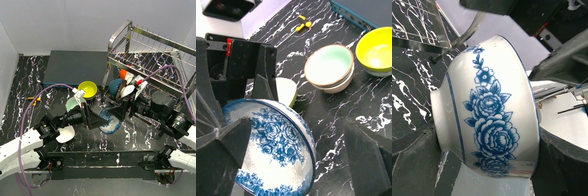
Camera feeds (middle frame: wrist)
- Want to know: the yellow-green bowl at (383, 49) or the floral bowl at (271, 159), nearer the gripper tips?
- The floral bowl
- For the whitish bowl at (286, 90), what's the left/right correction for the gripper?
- Left by 1.6 inches
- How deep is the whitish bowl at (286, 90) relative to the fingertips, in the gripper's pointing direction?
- 9.5 inches
